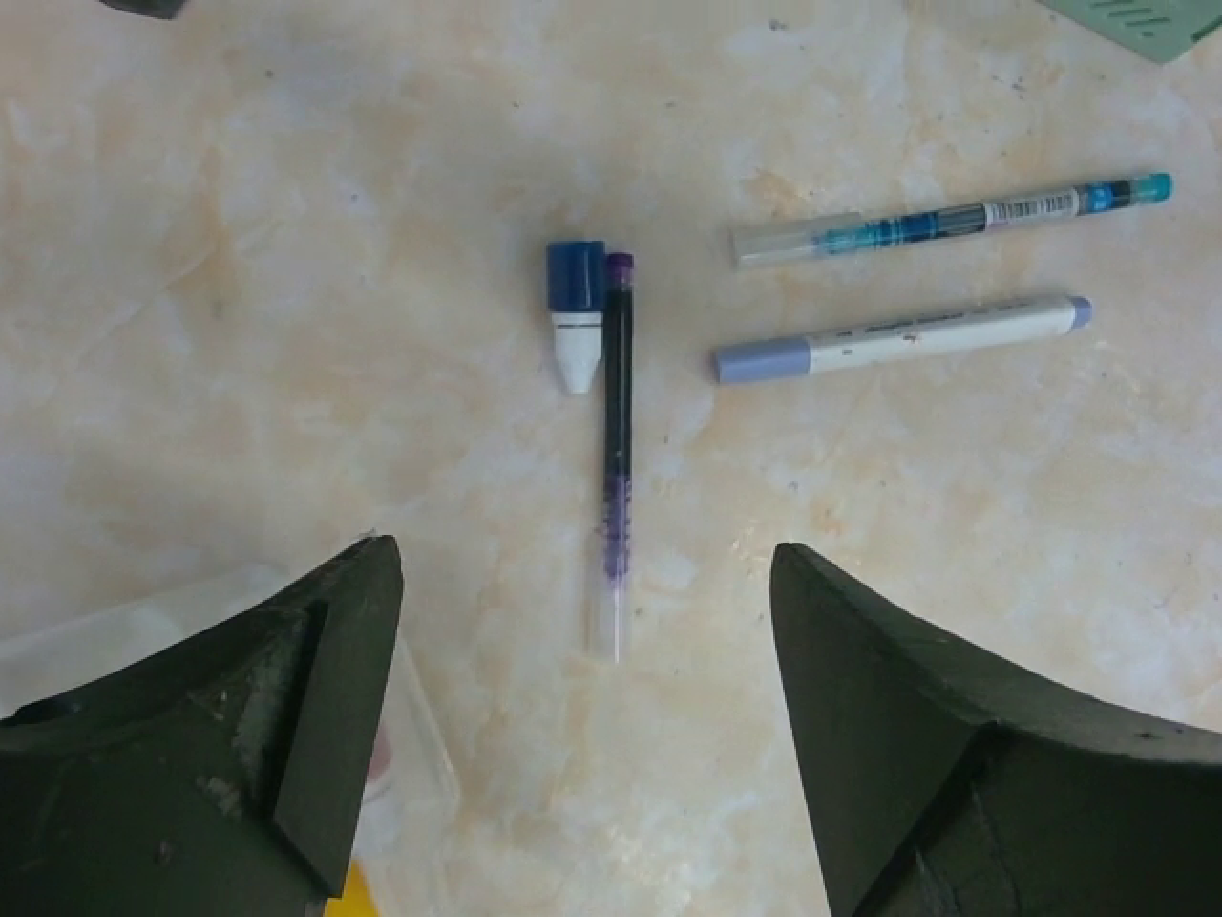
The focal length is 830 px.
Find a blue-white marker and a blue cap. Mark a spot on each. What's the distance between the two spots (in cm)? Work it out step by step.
Blue-white marker: pixel (1028, 319), depth ≈ 26.9 cm
Blue cap: pixel (573, 256), depth ≈ 27.4 cm
Offset in the image plane ≈ 15.0 cm
Depth offset = 27.4 − 26.9 = 0.5 cm
Distance = √(offset in the image plane² + depth offset²) = √(15.0² + 0.5²) = 15.0 cm
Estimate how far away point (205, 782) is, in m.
0.075
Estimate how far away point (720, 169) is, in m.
0.286
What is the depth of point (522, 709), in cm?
30.2
